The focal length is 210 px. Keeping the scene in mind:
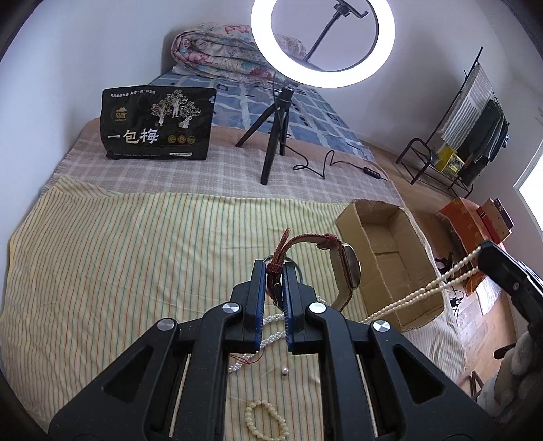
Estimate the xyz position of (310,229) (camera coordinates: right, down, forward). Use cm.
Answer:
(6.8, 2.7, 37.5)

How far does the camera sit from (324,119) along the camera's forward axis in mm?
914

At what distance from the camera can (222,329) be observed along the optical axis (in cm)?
6.6

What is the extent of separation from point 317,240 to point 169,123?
0.361 meters

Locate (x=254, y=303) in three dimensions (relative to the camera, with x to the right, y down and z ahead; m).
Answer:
(-0.008, 0.037, 0.082)

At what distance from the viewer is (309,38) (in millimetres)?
1094

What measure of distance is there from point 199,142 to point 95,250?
0.903 ft

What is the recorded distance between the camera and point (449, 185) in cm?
222.0

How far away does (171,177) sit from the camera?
35.3 cm

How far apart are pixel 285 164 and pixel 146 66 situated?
754 millimetres

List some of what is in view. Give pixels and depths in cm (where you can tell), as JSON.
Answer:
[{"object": "watch", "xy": [343, 268], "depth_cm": 11.9}, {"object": "pearl bracelet", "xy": [266, 421]}, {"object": "cardboard box", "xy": [390, 258], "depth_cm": 39.0}, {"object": "pearl necklace", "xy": [424, 292]}, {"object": "striped cloth", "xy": [119, 254], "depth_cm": 22.8}]

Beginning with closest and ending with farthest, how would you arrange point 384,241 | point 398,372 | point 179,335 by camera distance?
point 398,372 → point 179,335 → point 384,241

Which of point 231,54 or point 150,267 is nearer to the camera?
point 150,267

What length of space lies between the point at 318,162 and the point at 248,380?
0.520 metres

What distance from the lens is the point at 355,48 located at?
1144mm

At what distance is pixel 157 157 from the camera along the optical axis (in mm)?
372

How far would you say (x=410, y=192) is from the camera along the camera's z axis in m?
1.496

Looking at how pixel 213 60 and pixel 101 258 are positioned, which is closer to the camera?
pixel 101 258
